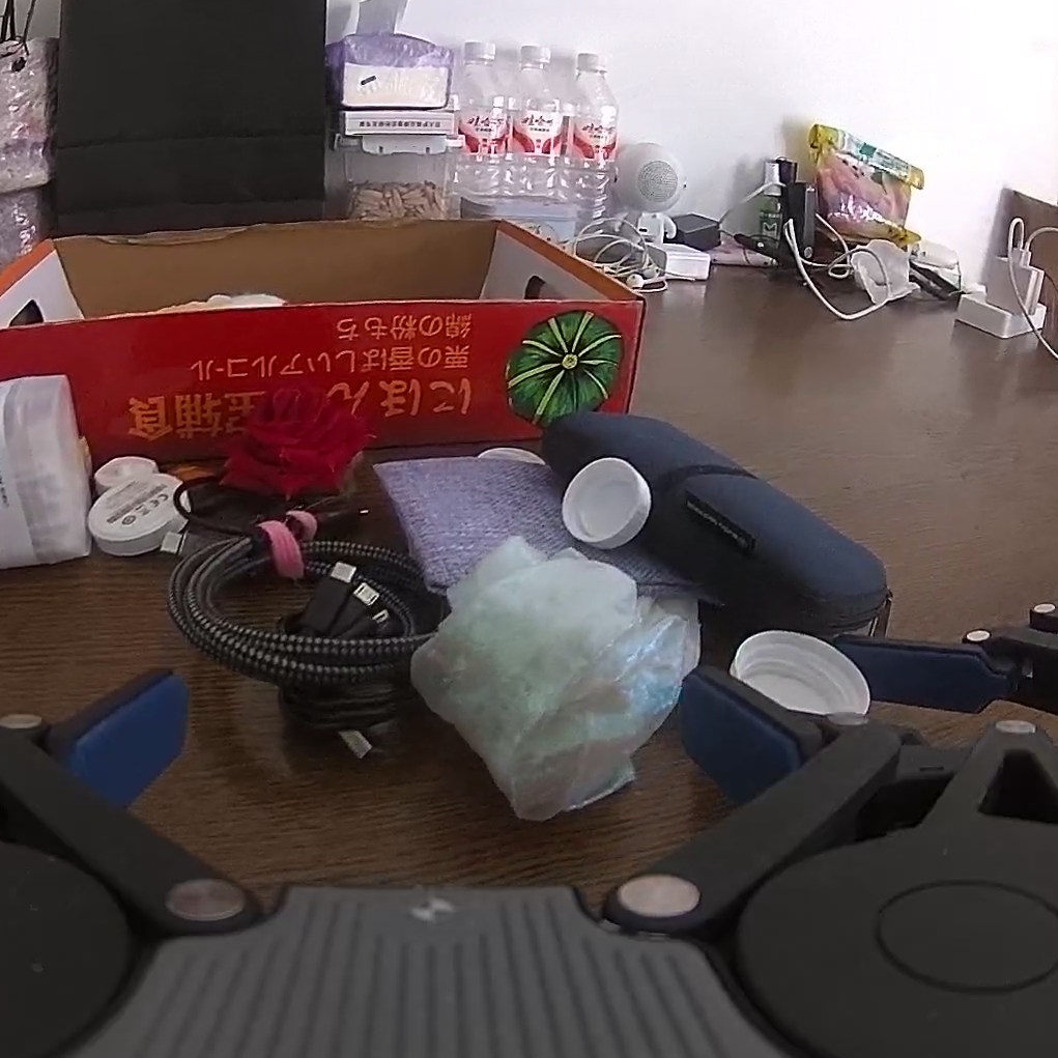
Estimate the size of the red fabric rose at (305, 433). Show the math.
Real size ≈ 4.4 cm
Edges: (268, 495), (327, 398)
Size in pixels = sqrt((327 - 268)^2 + (495 - 398)^2) = 114 px
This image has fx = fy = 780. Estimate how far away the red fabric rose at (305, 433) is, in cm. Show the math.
Distance from the camera = focal length * real size / size in pixels = 780 * 4.4 / 114 = 30.1 cm
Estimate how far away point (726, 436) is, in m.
0.391
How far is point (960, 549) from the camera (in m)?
0.297
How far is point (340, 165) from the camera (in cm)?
68.8
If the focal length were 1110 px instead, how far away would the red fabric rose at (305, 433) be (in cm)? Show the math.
Distance from the camera = focal length * real size / size in pixels = 1110 * 4.4 / 114 = 42.8 cm
